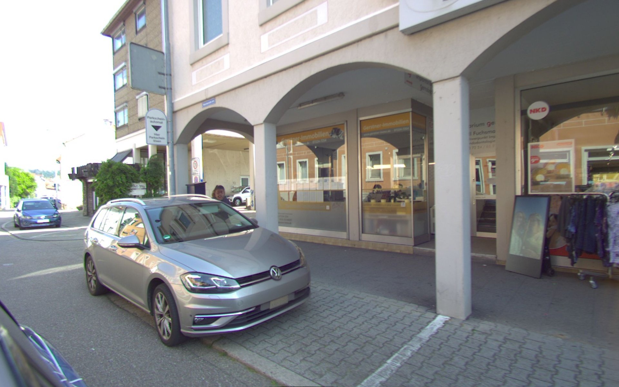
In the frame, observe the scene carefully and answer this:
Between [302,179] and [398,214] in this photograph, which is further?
[302,179]

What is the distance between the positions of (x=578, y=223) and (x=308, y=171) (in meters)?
7.28

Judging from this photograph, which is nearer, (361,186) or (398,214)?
(398,214)

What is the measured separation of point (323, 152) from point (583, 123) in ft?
25.8

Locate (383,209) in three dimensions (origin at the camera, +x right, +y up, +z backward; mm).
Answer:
(1866, -389, -7626)

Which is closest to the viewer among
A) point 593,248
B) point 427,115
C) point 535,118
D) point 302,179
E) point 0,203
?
point 593,248

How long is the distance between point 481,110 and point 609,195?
367 centimetres

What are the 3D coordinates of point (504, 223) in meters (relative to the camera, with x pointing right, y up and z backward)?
(5.48, -0.83, -8.84)

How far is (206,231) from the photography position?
5293 mm

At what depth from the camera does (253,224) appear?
4.63m

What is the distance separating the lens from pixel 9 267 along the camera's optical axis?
7.13 metres

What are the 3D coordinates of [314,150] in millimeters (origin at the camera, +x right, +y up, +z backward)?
(360, 1542, -12189)

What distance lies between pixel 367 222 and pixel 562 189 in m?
3.87

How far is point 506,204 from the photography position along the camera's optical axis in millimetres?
9321

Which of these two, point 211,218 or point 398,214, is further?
point 398,214

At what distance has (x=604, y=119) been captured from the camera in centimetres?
863

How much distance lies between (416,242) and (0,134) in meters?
61.7

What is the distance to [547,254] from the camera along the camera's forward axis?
4901mm

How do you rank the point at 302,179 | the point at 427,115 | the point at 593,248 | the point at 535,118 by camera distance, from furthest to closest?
the point at 302,179
the point at 427,115
the point at 535,118
the point at 593,248

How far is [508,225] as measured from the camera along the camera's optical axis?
8634mm

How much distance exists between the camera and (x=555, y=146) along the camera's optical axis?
5.33 metres

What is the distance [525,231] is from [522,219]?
20 centimetres

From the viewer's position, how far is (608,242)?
412 cm
